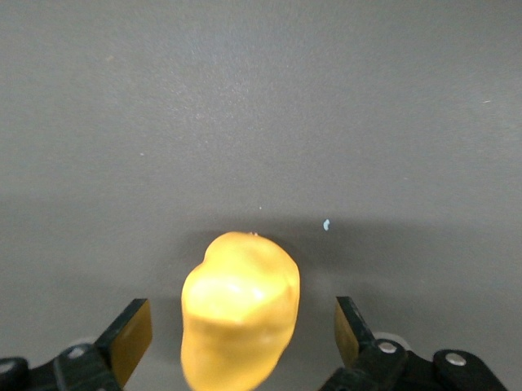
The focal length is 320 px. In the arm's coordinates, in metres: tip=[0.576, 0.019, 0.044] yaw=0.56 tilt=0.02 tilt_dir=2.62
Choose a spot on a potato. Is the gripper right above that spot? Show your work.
Potato: pixel (241, 317)
Going straight down, the gripper lands at: (243, 318)
Offset right in the picture ≈ 0.000 m
Offset up in the picture ≈ 0.006 m
Picture right, in the arm's axes = (cos(yaw), sin(yaw)) = (cos(0.56), sin(0.56)) = (0.847, 0.531)
Picture up, in the arm's axes = (-sin(yaw), cos(yaw)) = (-0.531, 0.847)
Move = offset right × picture right + offset up × picture up = 0.000 × (0.847, 0.531) + 0.006 × (-0.531, 0.847) = (-0.003, 0.005) m
Goal = tip + move = (0.576, 0.019) + (-0.003, 0.005) = (0.573, 0.024) m
Length of the move = √((-0.003)² + 0.005²) = 0.006 m
Lined up (within 0.02 m)? 0.006 < 0.02, so yes
